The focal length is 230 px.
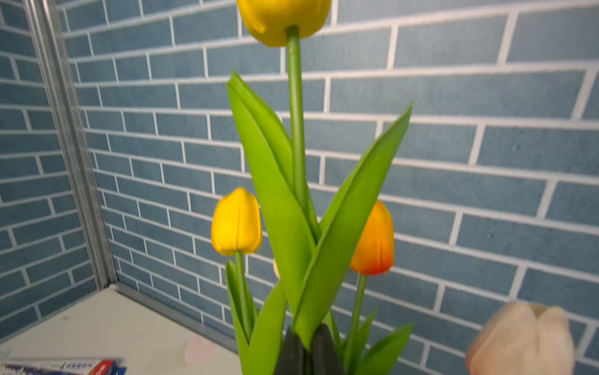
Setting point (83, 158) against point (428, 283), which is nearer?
point (428, 283)

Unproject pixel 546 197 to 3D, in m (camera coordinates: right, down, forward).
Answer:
(0.225, 0.008, 0.208)

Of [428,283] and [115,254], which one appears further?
[115,254]

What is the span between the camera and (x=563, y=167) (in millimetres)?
200

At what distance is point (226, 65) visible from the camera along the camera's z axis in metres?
0.329

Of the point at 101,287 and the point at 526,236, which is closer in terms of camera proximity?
the point at 526,236

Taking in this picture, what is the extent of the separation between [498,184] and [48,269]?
79.6cm

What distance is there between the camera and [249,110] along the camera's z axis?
3.62 inches

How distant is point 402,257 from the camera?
0.275 meters

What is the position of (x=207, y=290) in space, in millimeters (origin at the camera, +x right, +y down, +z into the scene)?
(-185, 194, 462)

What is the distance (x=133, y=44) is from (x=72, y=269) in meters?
0.488

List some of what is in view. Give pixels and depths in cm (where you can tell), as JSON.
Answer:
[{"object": "pale pink tulip", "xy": [521, 349], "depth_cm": 9.2}, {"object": "tallest yellow tulip", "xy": [283, 11]}]

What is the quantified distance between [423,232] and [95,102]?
24.12 inches

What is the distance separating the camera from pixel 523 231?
22.0 cm

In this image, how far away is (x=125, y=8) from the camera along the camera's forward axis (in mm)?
383

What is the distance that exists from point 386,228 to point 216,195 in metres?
0.314

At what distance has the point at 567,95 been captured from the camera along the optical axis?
191 millimetres

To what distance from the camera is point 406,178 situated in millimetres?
257
